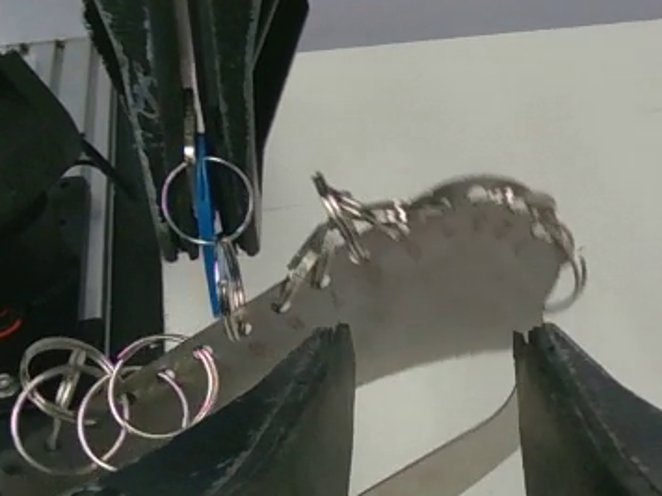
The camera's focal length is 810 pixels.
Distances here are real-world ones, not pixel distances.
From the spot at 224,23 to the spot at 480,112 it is 513 millimeters.
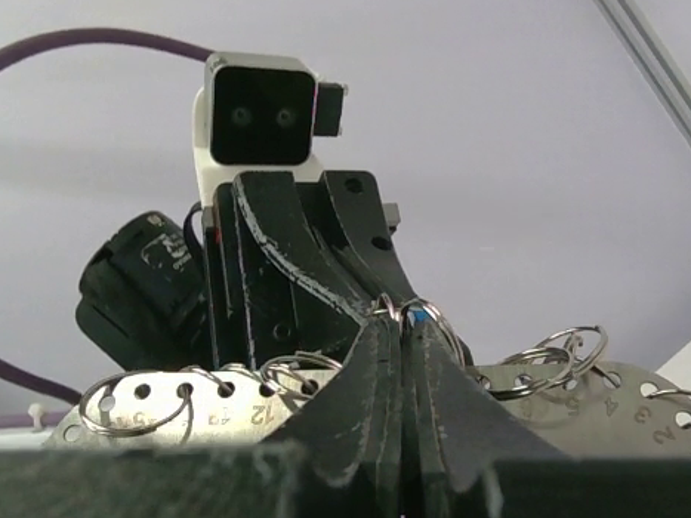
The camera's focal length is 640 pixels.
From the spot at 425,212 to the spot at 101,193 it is 354 millimeters.
